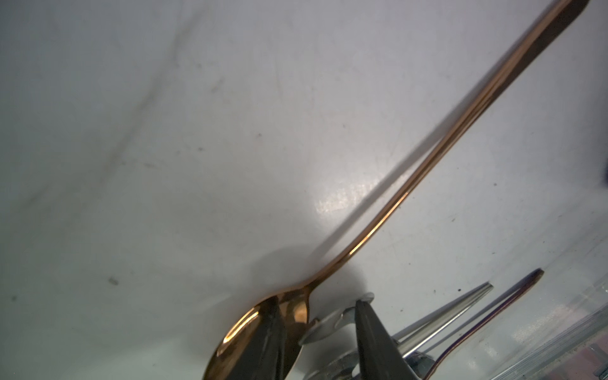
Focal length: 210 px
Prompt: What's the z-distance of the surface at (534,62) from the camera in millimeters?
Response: 86 mm.

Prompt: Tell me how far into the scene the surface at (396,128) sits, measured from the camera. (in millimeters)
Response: 78 mm.

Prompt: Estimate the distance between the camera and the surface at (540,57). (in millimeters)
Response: 86 mm.

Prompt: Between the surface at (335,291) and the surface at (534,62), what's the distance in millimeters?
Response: 125 mm.

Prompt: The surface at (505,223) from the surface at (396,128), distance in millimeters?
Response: 106 mm.

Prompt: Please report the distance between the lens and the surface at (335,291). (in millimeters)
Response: 106 mm.

